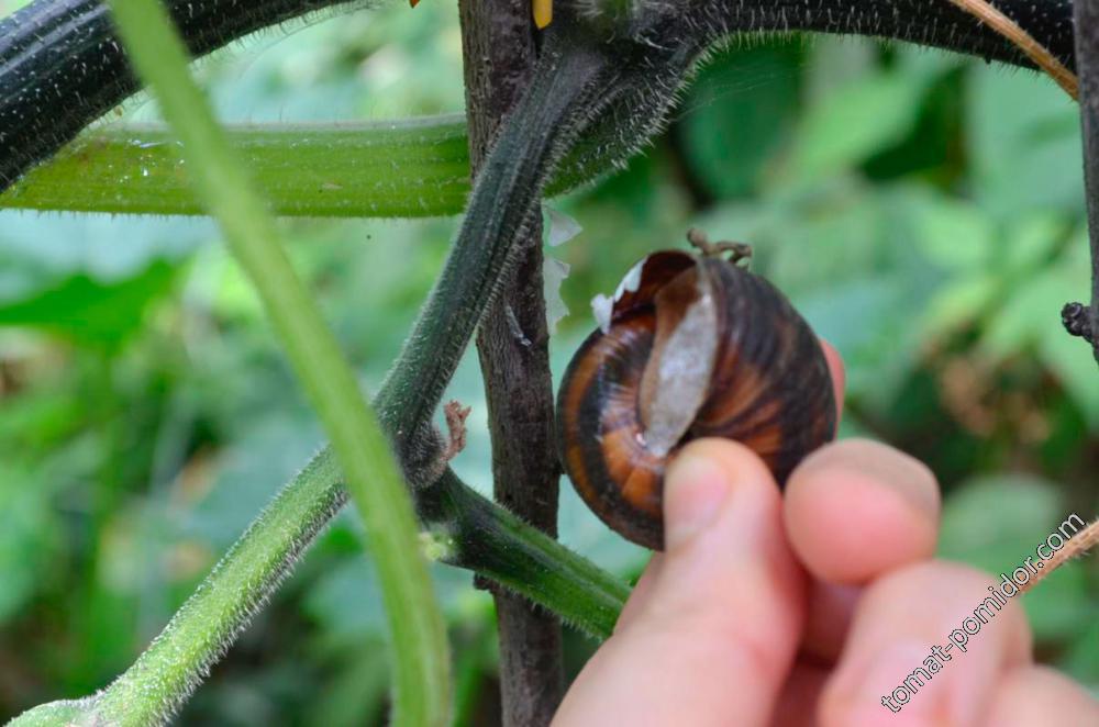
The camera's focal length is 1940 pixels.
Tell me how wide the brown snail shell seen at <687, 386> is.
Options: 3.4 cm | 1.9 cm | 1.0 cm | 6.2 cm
3.4 cm
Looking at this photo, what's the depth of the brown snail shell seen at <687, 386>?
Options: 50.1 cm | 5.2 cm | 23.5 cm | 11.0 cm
23.5 cm
